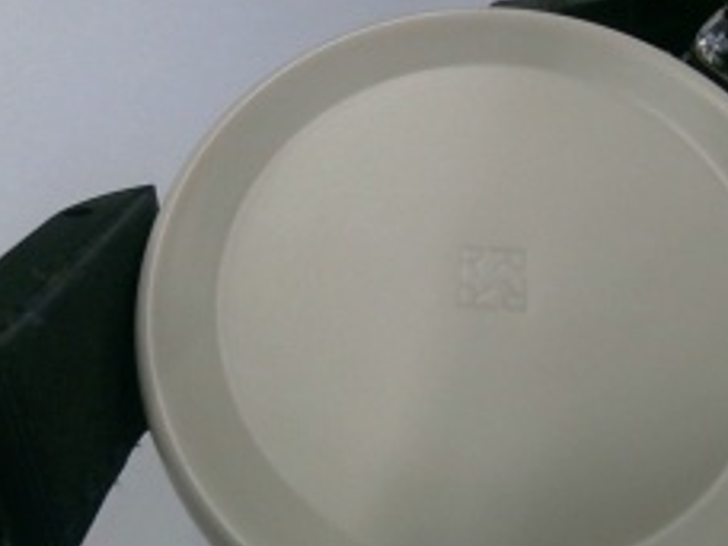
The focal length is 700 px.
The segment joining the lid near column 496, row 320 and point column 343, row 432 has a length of 2.2 centimetres.
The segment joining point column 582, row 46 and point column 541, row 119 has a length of 1.2 centimetres.
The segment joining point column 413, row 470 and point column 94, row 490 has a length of 3.6 centimetres.
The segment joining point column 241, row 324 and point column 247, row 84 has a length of 30.8 centimetres.
